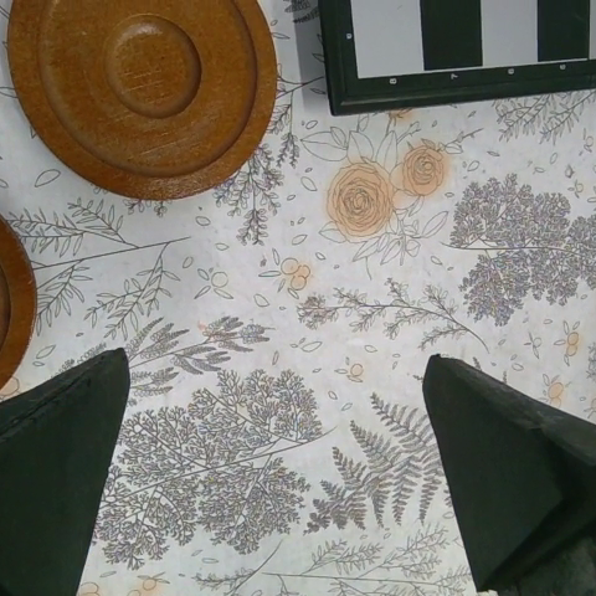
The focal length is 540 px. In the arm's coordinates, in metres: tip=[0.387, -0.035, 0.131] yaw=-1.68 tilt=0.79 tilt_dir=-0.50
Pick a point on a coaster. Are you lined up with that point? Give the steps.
Coaster: at (145, 73)
Spot straight below the gripper: (192, 306)
Gap right in the picture ~ -0.020 m
Gap up in the picture ~ 0.102 m
Picture right, in the arm's axes = (cos(yaw), sin(yaw)) = (cos(-1.68), sin(-1.68)) = (-0.109, -0.994)
Picture up, in the arm's axes = (-sin(yaw), cos(yaw)) = (0.994, -0.109)
Move = gap right * picture right + gap up * picture up = -0.020 * (-0.109, -0.994) + 0.102 * (0.994, -0.109) = (0.104, 0.009) m
Target = tip + move = (0.387, -0.035) + (0.104, 0.009) = (0.491, -0.026) m
Length of the move = sqrt(0.104**2 + 0.009**2) = 0.104 m
Lined up (within 0.02 m)? 0.104 >= 0.02, so no
